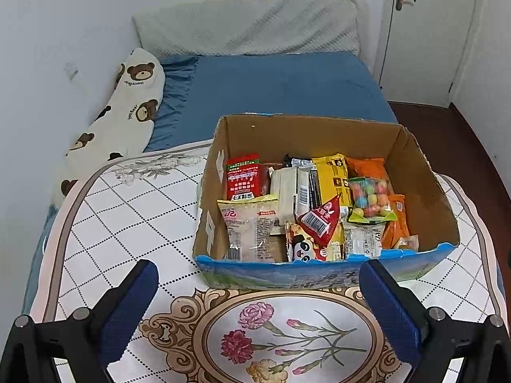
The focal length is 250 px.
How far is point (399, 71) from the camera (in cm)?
154.2
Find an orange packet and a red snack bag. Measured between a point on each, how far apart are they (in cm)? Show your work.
Orange packet: at (397, 229), depth ≈ 33.7 cm
Red snack bag: at (319, 222), depth ≈ 30.7 cm
Gap in the image plane ≈ 13.9 cm
Depth gap = 33.7 − 30.7 = 3.0 cm
Straight-line distance = √(gap in the image plane² + depth gap²) = √(13.9² + 3.0²) = 14.2 cm
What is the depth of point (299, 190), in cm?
36.1
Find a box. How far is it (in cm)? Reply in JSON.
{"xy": [274, 136], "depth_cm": 41.6}
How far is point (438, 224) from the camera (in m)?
0.293
